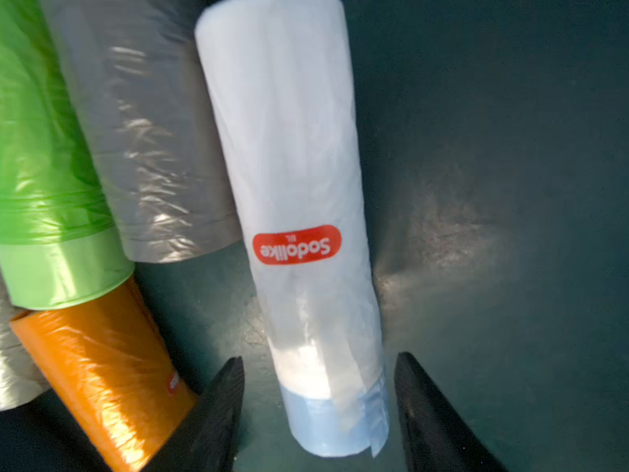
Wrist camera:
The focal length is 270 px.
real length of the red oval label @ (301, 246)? ~2.7 cm
